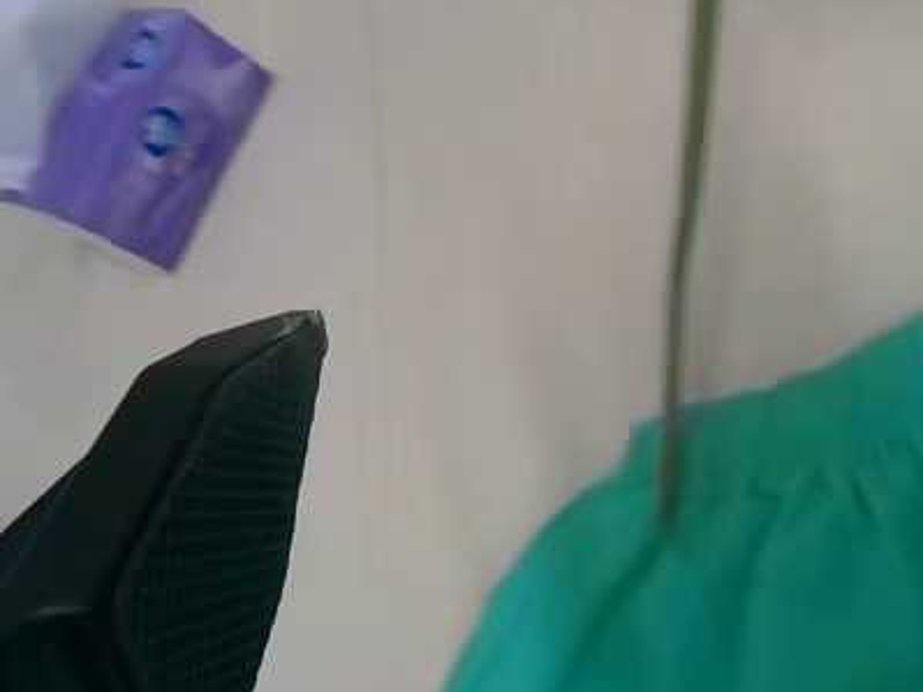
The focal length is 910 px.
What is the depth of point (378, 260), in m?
0.376
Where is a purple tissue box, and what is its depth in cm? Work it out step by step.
Pixel: (151, 121)
Edges: (91, 231), (198, 24)
Size in pixels = sqrt((198 - 91)^2 + (231 - 24)^2) = 233 px
Real size: about 11.2 cm
Depth = focal length * real size / size in pixels = 910 * 11.2 / 233 = 43.7 cm
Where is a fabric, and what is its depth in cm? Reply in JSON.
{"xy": [820, 642], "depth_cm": 20.4}
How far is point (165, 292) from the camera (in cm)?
44.8
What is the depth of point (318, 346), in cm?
10.5
